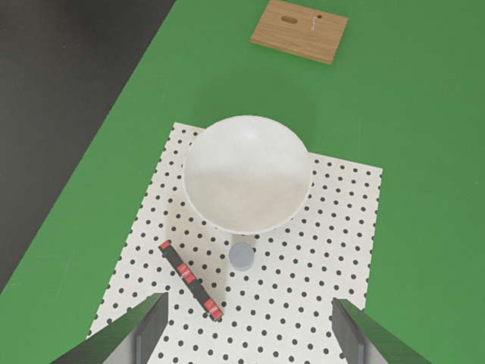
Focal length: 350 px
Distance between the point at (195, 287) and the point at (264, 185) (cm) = 16.5
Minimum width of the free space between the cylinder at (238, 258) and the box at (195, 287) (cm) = 4.3
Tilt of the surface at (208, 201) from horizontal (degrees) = 41
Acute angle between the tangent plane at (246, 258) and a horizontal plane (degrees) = 0
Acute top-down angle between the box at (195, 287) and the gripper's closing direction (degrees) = 48
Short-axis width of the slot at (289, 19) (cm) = 1.3
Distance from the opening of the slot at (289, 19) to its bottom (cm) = 0.6
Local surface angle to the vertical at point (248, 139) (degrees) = 46
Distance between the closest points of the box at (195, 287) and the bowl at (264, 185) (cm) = 4.8
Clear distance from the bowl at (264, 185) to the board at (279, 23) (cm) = 16.7
